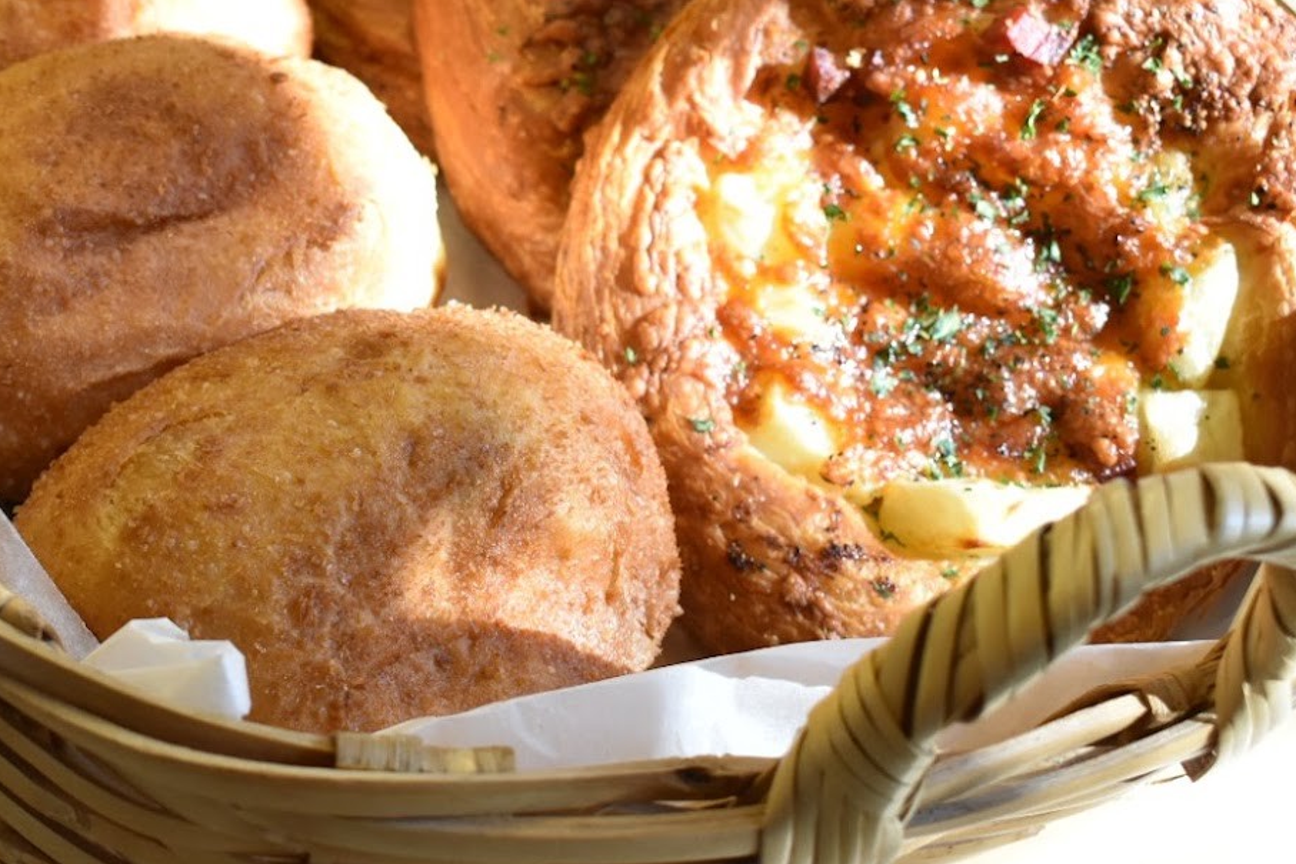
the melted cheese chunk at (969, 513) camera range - 0.40 m
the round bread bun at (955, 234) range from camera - 0.41 m
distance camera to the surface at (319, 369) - 0.39 m
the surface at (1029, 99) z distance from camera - 0.42 m
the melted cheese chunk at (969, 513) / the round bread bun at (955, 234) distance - 0.04 m
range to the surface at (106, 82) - 0.43 m
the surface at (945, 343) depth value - 0.41 m
